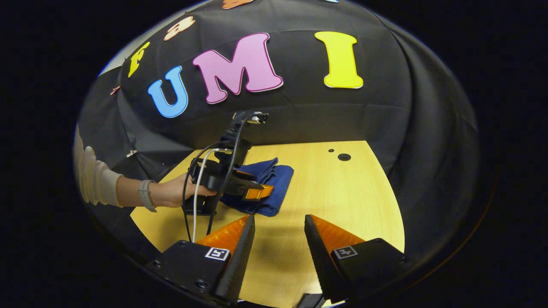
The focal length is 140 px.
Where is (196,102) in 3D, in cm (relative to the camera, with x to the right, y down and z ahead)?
(-39.7, -31.9, 55.6)

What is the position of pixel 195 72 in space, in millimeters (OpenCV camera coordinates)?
(-371, -451, 437)

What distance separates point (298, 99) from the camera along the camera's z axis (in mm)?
481

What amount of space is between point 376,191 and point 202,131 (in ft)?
2.869

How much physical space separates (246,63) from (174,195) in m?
0.541

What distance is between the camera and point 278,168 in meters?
0.500

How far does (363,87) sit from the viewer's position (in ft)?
1.209

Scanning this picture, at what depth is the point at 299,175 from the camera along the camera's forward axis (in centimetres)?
47.1

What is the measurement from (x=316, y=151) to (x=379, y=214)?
1.296 feet

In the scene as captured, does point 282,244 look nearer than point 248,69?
Yes

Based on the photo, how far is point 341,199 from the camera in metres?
0.331

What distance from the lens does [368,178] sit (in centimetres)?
35.5

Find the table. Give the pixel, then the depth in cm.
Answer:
(342, 192), 34.9 cm

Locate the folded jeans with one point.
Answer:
(267, 182)

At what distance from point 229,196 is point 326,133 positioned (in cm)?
49.1

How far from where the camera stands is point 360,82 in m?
0.358

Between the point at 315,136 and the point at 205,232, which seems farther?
the point at 315,136

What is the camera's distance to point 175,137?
79.2 centimetres

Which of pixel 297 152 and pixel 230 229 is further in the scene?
pixel 297 152
